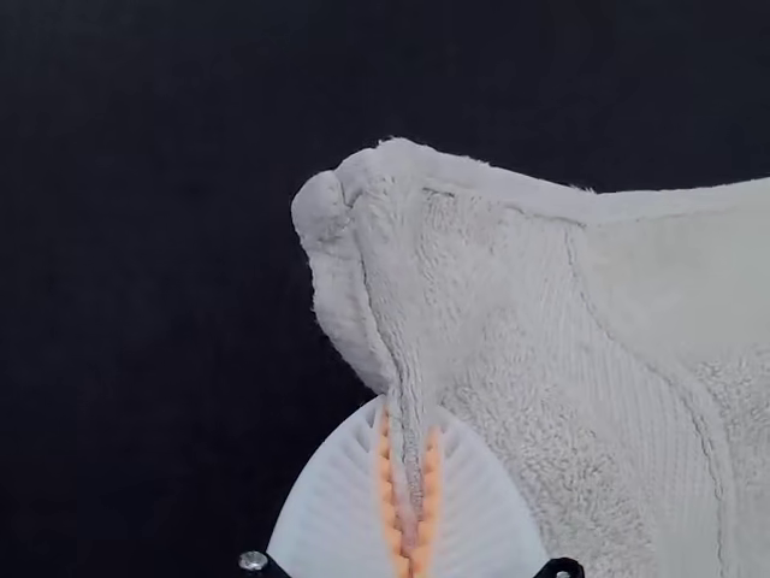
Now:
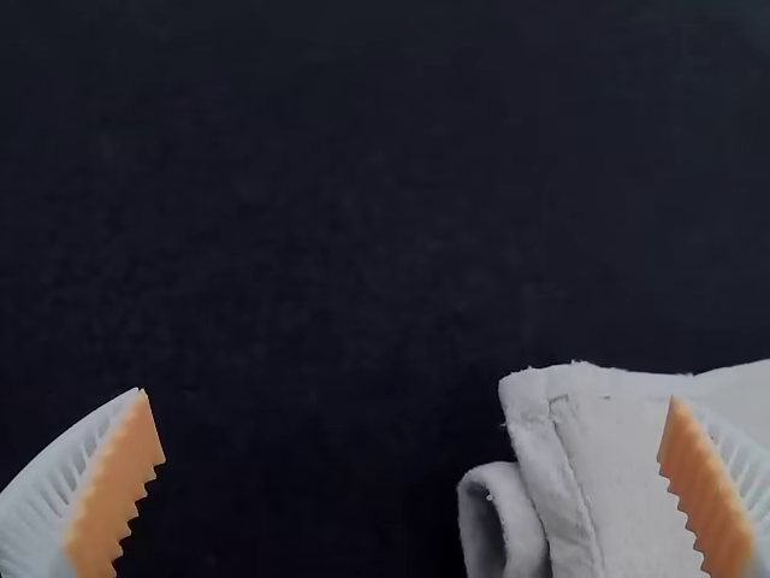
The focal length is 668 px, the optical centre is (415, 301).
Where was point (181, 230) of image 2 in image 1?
out of view
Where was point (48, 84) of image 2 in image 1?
out of view
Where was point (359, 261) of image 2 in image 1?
out of view
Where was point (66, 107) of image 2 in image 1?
out of view
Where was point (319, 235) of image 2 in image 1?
out of view
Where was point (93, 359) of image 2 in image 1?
out of view
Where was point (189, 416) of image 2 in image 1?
out of view
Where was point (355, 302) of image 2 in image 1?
out of view
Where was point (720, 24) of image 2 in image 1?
out of view
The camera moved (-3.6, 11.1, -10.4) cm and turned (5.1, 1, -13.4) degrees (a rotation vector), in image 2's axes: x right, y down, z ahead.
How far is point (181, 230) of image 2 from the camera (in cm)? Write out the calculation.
In image 1: out of view, so can't triangulate
Depth ≈ 21.2 cm
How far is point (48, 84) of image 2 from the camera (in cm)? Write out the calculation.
In image 1: out of view, so can't triangulate
Depth ≈ 22.5 cm
